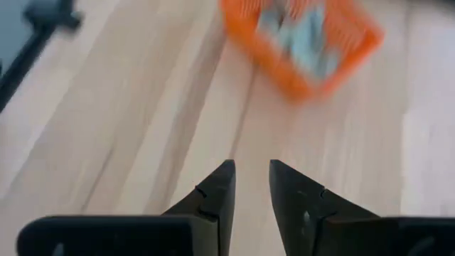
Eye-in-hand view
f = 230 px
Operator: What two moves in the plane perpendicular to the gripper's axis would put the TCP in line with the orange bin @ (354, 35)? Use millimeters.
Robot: 129 mm to the right, 65 mm up
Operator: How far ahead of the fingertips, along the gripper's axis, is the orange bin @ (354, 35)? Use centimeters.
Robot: Roughly 18.0 cm
